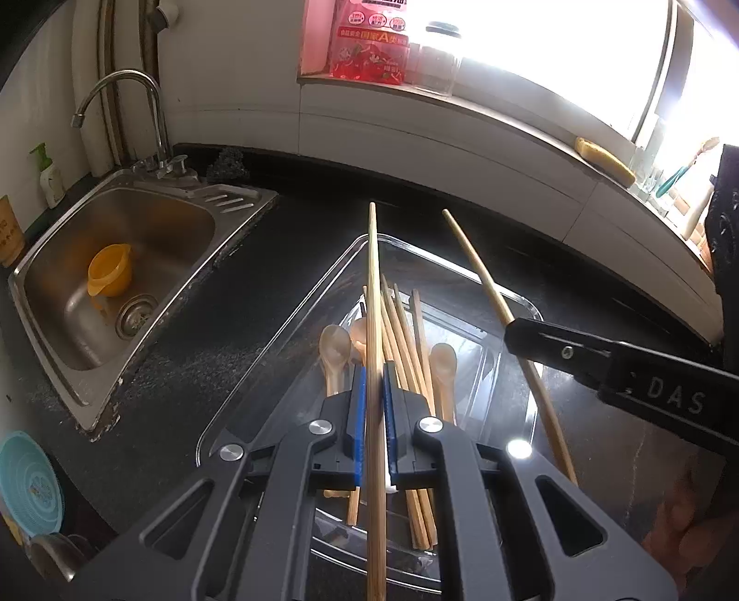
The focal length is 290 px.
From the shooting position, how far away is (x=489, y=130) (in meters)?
0.295

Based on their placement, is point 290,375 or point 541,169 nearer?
point 290,375

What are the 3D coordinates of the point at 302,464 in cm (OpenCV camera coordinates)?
(-1.7, 4.2, 6.4)

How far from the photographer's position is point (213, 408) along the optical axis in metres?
0.195

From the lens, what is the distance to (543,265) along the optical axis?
38.0 centimetres

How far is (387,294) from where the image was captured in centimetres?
27.2

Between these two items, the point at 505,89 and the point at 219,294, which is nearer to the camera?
the point at 219,294

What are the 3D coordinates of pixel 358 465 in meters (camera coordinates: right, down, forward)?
(-0.003, 0.045, 0.069)

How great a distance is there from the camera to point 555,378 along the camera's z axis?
25.9 centimetres

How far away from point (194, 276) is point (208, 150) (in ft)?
1.041

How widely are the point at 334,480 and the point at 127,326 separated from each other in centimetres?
55.8

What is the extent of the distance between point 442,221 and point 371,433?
0.359 m

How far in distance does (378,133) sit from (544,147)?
0.230 m

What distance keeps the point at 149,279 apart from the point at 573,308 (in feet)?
2.476

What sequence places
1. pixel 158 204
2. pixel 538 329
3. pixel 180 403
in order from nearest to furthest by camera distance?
pixel 538 329 → pixel 180 403 → pixel 158 204

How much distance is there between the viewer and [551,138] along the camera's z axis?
0.300 m

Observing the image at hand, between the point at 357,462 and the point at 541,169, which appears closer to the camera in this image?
the point at 357,462

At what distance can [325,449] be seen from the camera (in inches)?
2.93

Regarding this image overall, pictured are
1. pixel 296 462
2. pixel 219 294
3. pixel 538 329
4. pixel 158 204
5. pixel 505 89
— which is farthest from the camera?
pixel 158 204

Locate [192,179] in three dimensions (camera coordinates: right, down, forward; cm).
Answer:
(-28.6, -19.4, 36.5)

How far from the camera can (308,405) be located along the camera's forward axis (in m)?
0.209

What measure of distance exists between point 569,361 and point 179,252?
0.566 meters

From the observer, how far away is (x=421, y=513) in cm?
15.5
